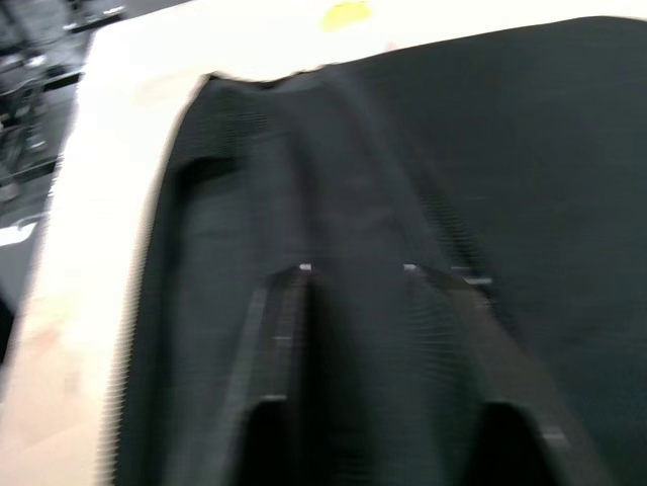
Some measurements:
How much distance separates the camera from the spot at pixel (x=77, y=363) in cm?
17.0
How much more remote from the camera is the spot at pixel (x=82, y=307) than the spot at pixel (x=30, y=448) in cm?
3.9
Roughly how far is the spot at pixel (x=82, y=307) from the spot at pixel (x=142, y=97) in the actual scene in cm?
21.6
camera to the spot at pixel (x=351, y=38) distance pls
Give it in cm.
35.3
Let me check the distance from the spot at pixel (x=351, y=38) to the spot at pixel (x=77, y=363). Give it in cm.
32.2
